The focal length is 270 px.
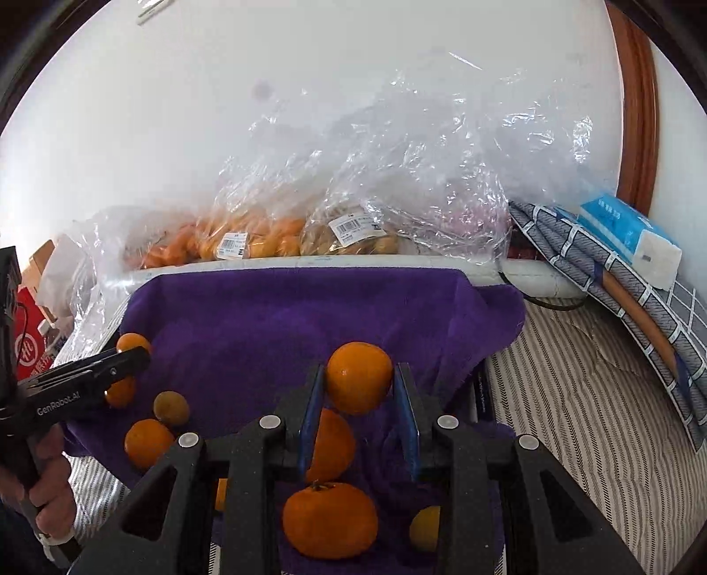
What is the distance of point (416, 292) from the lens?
0.210 metres

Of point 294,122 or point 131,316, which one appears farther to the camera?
point 294,122

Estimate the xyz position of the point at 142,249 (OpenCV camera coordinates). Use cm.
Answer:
(-31.3, -7.4, 29.7)

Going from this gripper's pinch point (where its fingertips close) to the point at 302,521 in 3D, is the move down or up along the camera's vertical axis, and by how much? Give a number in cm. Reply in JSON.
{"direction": "down", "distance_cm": 5.3}

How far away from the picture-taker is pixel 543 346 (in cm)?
18.2

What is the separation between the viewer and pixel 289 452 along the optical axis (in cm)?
6.8

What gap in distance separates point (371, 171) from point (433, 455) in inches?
11.08

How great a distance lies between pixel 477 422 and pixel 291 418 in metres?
0.099

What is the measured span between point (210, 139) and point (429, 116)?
0.314m

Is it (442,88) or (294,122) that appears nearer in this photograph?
(442,88)

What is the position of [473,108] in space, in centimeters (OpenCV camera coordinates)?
(9.7, -16.3, 17.3)

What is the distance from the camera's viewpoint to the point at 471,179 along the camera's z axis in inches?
8.24

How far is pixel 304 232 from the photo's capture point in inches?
11.81

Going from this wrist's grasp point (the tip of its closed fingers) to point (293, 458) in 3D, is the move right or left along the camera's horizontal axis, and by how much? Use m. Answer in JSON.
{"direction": "left", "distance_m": 0.019}

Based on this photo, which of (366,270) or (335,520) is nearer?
(335,520)

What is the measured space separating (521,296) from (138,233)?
46.5 cm

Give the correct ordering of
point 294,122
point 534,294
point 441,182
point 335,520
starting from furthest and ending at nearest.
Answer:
point 294,122 > point 441,182 > point 534,294 > point 335,520

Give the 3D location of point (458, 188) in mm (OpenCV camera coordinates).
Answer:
(93, -104, 226)

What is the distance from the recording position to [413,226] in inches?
9.32

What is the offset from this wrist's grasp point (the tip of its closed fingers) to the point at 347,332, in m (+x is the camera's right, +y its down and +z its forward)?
(-0.010, -0.012, 0.076)

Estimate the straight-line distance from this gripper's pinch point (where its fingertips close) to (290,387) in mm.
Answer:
70

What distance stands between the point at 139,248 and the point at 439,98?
0.421 meters

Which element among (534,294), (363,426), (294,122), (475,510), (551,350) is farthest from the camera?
(294,122)

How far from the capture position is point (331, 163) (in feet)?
0.987

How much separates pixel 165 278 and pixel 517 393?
0.357 meters

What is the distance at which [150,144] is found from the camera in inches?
12.18

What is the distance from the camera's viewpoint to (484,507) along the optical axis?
43 millimetres
